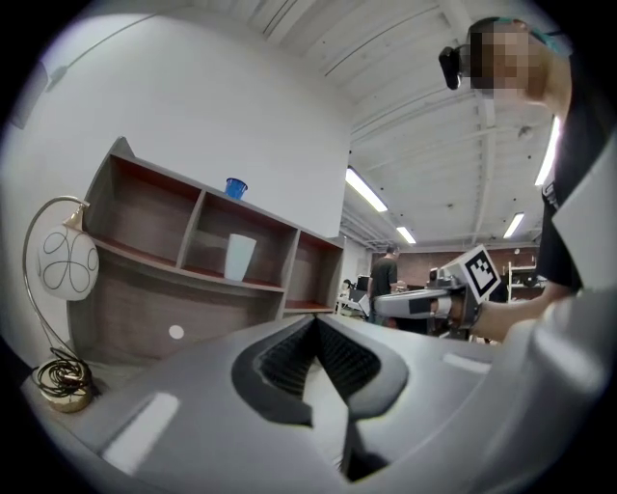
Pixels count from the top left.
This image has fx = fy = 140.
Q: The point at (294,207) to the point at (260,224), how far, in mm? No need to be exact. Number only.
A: 200
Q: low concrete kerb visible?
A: Nope
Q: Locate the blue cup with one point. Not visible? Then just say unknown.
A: (236,188)
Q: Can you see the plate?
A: Nope
